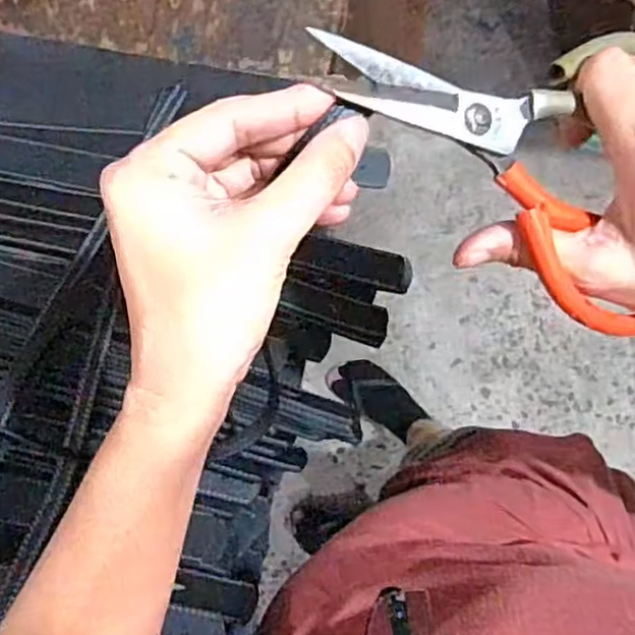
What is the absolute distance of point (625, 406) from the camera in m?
1.314

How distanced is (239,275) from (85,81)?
453 millimetres

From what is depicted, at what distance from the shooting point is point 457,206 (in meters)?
1.389

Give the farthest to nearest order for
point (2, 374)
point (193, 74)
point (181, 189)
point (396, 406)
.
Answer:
point (396, 406) → point (193, 74) → point (2, 374) → point (181, 189)

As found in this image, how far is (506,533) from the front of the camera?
39.1 centimetres

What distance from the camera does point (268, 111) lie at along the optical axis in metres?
0.238

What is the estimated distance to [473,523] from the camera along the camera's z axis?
400mm

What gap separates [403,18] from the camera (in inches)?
52.79

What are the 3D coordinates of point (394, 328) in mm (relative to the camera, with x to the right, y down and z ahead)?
(145, 24, 1339)

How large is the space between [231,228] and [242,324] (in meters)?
0.032

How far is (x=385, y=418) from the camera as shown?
1.306m

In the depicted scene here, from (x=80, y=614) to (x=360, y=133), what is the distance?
212 mm

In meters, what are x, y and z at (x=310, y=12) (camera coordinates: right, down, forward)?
(-0.008, -0.251, 0.575)

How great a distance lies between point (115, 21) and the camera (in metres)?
0.590

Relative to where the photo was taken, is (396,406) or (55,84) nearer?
(55,84)

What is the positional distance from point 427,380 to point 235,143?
1126 millimetres

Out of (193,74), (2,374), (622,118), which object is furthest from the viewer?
(193,74)

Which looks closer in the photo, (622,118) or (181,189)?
(181,189)

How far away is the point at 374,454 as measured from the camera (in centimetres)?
130.5

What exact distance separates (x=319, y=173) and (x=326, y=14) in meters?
0.397

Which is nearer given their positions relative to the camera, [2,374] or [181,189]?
[181,189]

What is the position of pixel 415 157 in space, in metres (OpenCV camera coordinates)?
(0.187, -0.314, 1.377)

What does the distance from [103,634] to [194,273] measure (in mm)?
155
